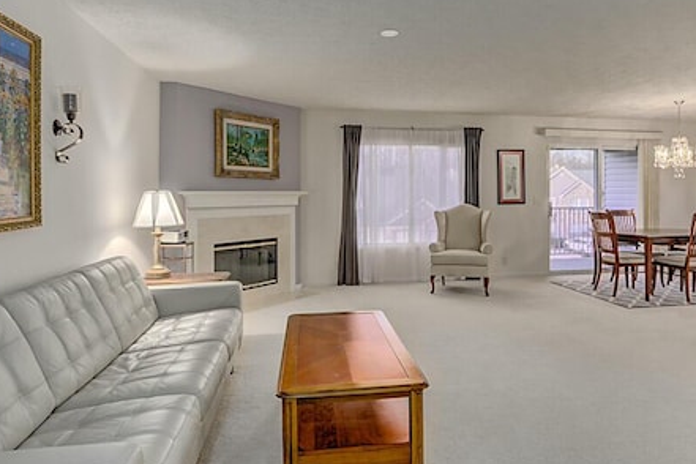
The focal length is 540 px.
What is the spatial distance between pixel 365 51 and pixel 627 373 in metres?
2.91

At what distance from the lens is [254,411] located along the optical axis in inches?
121

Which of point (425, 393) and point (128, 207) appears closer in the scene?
point (425, 393)

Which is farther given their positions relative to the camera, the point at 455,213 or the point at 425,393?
the point at 455,213

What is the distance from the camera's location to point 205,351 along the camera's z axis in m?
2.74

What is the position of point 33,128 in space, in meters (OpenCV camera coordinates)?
(-1.53, -0.51, 2.71)

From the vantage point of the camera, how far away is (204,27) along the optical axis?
3.44m

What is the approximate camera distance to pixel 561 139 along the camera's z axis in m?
7.40

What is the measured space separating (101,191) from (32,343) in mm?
1717

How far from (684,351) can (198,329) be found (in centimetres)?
347

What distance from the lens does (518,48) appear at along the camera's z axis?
12.7ft

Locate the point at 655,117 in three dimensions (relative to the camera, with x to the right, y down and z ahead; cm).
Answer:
(443, -164, 737)

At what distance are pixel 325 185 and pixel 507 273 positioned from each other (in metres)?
2.84

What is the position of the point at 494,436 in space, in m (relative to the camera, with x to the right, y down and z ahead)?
(0.73, 1.00, 2.66)

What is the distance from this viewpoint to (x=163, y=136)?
515cm

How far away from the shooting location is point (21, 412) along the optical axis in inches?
76.3

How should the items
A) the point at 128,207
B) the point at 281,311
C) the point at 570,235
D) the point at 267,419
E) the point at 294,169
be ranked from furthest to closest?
the point at 570,235
the point at 294,169
the point at 281,311
the point at 128,207
the point at 267,419

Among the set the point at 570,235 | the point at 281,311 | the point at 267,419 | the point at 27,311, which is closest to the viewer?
the point at 27,311

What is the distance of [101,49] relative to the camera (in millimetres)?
3651

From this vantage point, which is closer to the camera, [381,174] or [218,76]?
[218,76]

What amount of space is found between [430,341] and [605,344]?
137cm

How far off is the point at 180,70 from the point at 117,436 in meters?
3.56

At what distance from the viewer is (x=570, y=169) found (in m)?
7.92
